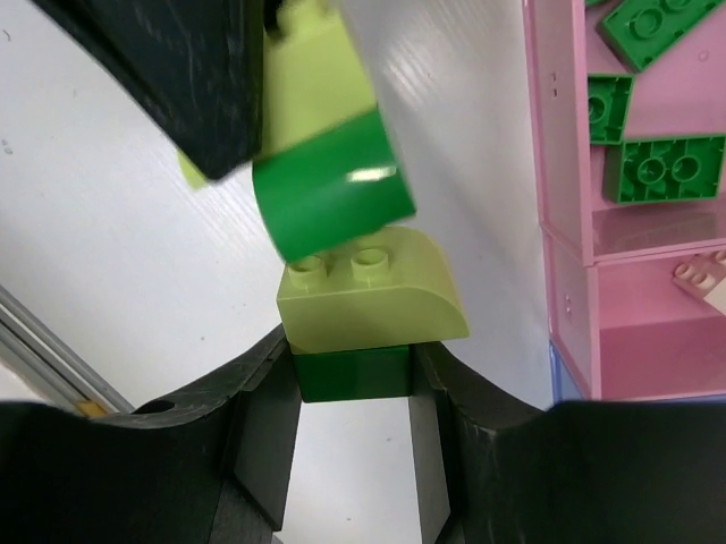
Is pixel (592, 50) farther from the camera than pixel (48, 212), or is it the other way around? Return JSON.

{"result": "pixel (48, 212)"}

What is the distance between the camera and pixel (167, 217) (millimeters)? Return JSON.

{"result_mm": 276}

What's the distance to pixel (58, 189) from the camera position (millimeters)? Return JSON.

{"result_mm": 276}

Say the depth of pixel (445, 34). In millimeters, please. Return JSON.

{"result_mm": 228}

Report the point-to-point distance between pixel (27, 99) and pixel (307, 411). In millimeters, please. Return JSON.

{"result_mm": 261}

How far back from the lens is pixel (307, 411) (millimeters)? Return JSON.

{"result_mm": 314}

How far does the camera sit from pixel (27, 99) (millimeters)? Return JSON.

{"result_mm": 259}

